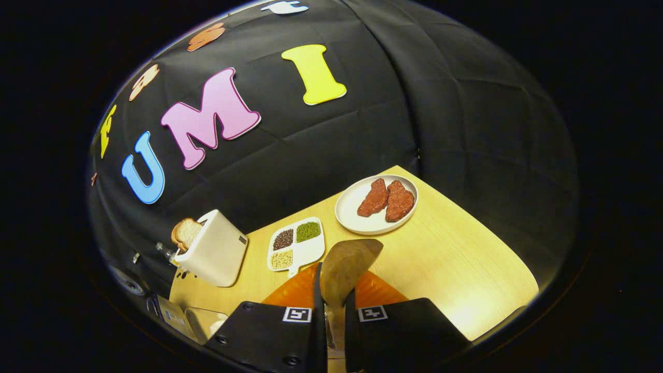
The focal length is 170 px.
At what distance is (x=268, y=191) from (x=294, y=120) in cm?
29.8

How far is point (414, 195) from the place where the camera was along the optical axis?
335mm

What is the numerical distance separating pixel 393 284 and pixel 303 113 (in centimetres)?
58.3

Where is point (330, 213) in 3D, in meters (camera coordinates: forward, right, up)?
(0.449, -0.008, -0.072)

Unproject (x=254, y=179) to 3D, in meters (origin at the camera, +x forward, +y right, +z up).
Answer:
(0.537, -0.277, 0.044)

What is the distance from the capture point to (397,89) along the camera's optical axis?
0.548 meters

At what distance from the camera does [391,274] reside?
0.762 ft

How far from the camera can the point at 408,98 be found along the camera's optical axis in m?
0.560

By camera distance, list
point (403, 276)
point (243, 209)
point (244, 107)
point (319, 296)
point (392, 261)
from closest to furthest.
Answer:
1. point (319, 296)
2. point (403, 276)
3. point (392, 261)
4. point (244, 107)
5. point (243, 209)

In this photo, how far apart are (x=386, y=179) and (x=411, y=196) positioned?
0.106 m

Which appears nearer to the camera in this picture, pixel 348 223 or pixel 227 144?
pixel 348 223

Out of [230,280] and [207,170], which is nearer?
[230,280]

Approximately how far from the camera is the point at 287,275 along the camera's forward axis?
0.312 meters

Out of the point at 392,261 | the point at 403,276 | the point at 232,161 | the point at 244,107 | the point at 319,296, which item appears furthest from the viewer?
the point at 232,161

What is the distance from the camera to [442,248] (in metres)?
0.225

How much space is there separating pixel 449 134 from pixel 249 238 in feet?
2.971

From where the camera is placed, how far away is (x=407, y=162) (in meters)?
0.714

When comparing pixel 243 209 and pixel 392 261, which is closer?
pixel 392 261

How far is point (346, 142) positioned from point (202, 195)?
0.600m

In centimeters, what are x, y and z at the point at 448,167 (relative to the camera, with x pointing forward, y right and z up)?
(62.3, 53.1, 12.2)

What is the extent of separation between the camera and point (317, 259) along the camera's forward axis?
1.035 feet

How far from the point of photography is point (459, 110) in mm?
431

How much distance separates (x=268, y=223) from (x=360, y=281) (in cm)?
59.9
